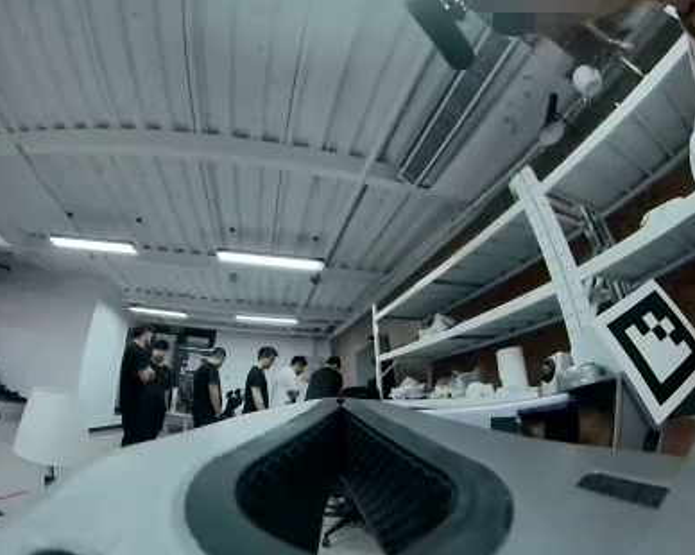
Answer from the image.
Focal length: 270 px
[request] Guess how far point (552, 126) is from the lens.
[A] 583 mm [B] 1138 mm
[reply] B
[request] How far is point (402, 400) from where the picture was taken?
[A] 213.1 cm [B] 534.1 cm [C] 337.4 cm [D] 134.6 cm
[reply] A
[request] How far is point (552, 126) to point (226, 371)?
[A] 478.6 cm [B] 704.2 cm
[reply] B
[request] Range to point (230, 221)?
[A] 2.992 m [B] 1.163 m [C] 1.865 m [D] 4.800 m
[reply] A
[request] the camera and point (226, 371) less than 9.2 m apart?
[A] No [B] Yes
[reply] B
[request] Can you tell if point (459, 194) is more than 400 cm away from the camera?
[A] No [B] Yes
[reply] A
